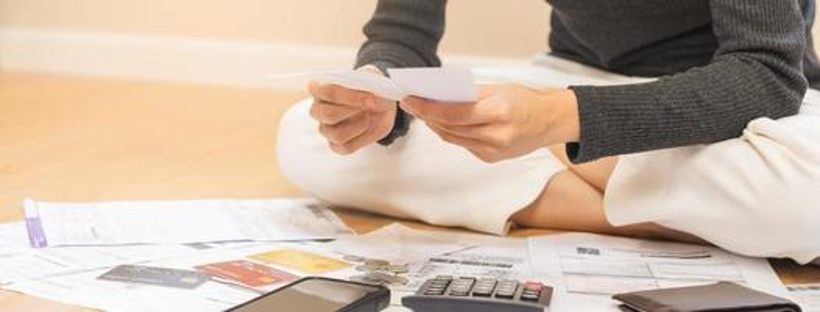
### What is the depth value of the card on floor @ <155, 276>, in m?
1.321 meters

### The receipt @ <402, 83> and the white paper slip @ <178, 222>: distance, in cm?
38.1 centimeters

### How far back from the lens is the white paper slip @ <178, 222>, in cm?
151.5 centimeters

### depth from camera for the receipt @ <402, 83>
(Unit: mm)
1212 millimeters

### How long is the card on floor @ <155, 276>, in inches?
3.3 inches

